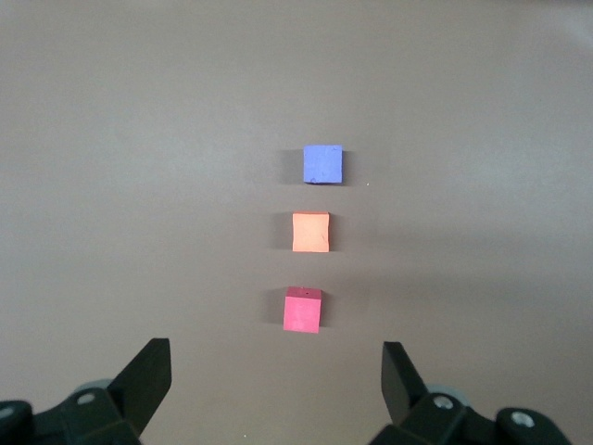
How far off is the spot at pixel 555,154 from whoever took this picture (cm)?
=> About 61.1 centimeters.
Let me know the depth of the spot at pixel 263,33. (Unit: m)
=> About 0.614 meters.
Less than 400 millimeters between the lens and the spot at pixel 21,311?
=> No.
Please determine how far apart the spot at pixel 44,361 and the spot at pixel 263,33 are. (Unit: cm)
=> About 74.5 centimeters.
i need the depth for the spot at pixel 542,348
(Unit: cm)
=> About 64.8 centimeters.
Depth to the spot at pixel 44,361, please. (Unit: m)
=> About 0.698 meters.
